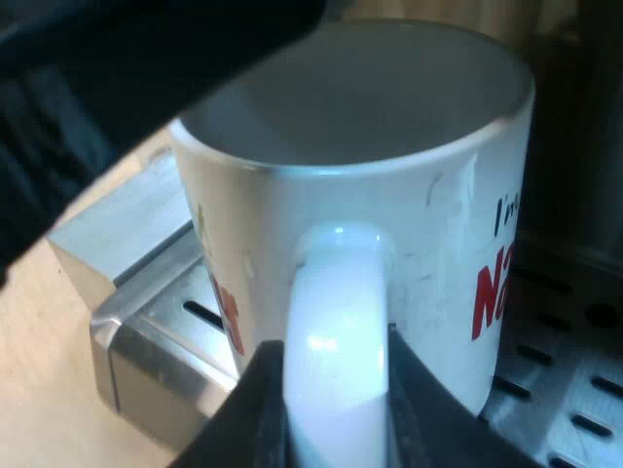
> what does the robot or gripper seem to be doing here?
gripping a mug by its handle
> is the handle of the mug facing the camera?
yes, the handle points towards the camera.
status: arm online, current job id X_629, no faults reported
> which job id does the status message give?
the job id is X_629.
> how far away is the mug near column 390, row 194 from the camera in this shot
114 millimetres
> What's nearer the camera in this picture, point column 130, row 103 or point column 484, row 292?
point column 130, row 103
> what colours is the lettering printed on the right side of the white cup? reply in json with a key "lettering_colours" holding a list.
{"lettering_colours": ["black", "red"]}
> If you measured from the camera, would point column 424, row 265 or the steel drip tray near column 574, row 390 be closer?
point column 424, row 265
